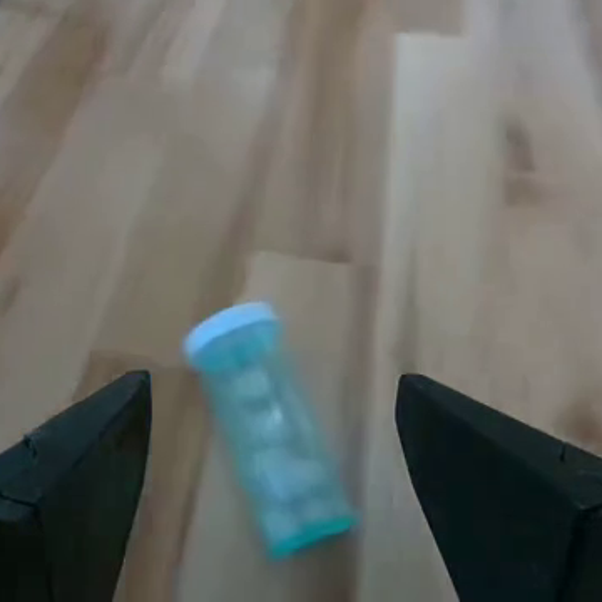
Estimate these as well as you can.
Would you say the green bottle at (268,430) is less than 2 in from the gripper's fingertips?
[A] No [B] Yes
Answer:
B
